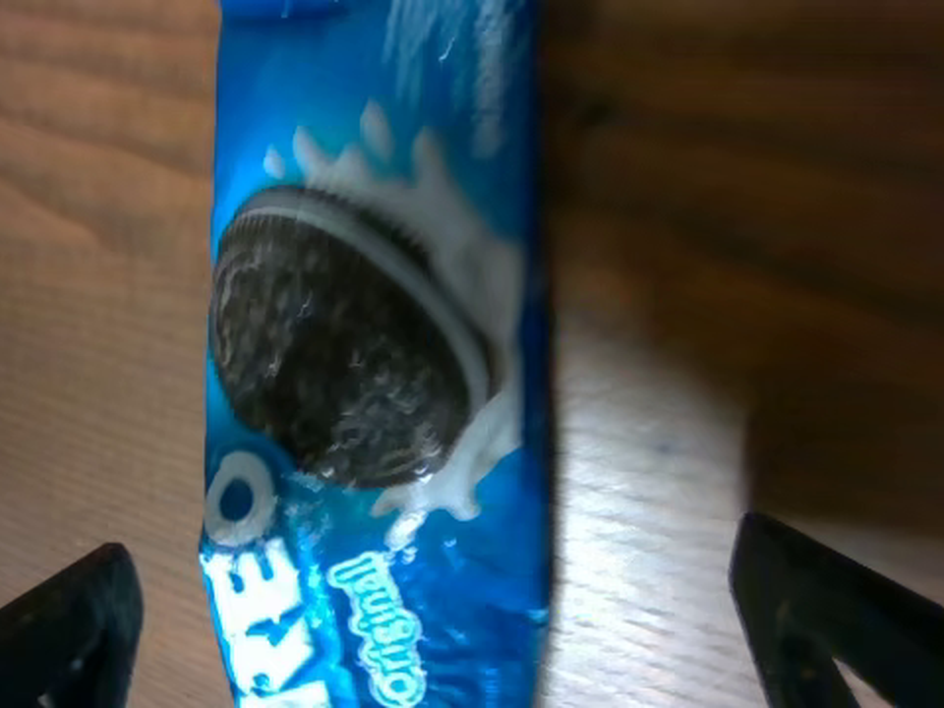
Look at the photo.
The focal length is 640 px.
how far left right up down to get on the blue packet at pixel column 376, row 533
Left by 6 mm and up by 5 mm

How far does the hand have to reach forward to get level with the blue packet at pixel column 376, row 533?
6 mm

